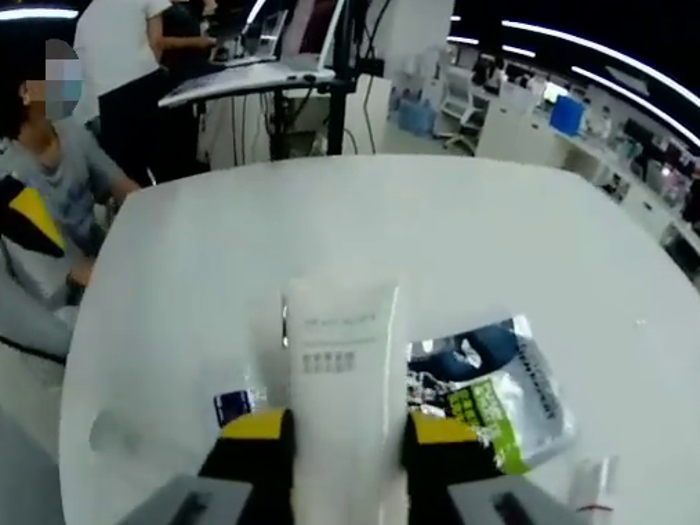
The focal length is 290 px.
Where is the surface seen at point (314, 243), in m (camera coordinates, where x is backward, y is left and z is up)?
(-0.269, 0.033, 0.018)

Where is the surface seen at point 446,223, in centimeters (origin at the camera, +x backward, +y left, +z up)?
(-32.1, -11.1, 4.7)

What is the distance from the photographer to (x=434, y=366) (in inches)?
7.00

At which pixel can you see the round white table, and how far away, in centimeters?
[465,246], 29.1 centimeters

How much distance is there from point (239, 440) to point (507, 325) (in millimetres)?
211

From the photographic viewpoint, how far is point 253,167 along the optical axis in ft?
1.306

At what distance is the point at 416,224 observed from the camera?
31.1cm

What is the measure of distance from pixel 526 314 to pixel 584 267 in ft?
0.578

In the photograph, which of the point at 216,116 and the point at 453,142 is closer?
the point at 216,116

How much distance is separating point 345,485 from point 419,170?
0.437 metres

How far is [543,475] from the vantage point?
0.379ft

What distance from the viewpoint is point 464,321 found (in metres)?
0.212

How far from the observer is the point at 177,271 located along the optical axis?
0.226 m

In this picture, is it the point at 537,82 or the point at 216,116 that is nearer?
the point at 216,116

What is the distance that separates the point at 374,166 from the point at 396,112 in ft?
11.142

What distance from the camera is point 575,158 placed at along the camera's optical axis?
196.4 cm

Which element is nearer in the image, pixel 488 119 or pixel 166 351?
pixel 166 351

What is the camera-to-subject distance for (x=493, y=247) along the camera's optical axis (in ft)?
0.966
